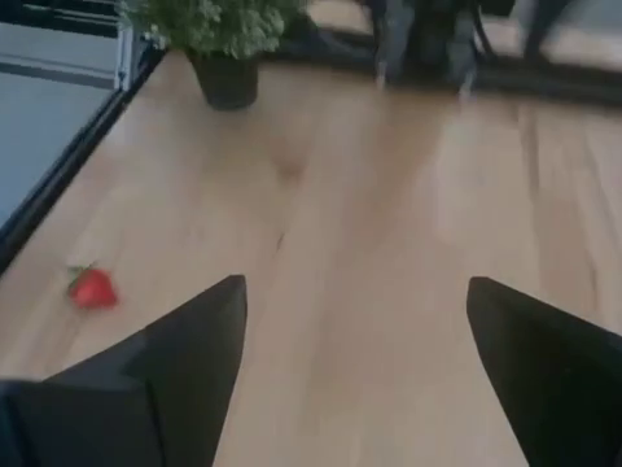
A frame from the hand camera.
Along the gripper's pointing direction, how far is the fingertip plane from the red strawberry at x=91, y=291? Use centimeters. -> 20.5 centimeters more.
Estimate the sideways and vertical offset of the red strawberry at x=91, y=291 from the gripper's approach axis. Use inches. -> Shift 7.5 inches left and 4.4 inches down.
